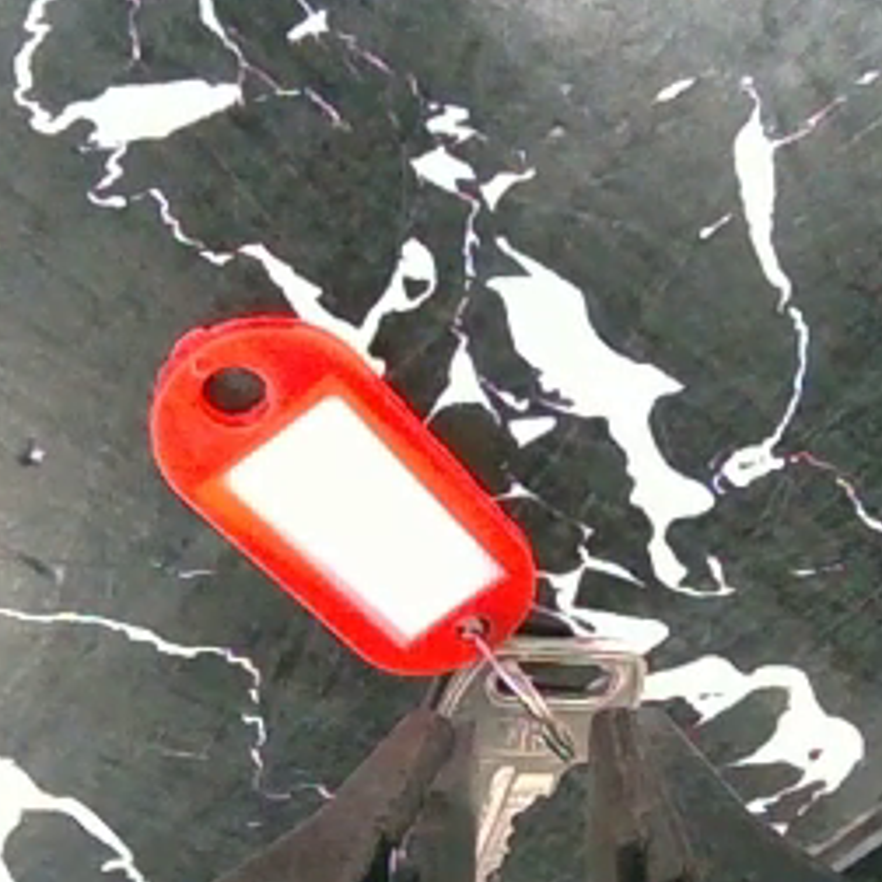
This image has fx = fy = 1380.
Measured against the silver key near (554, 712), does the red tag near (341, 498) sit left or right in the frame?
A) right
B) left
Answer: B
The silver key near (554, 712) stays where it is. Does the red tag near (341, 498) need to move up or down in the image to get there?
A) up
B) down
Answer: B
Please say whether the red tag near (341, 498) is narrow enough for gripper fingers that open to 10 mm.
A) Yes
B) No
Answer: B
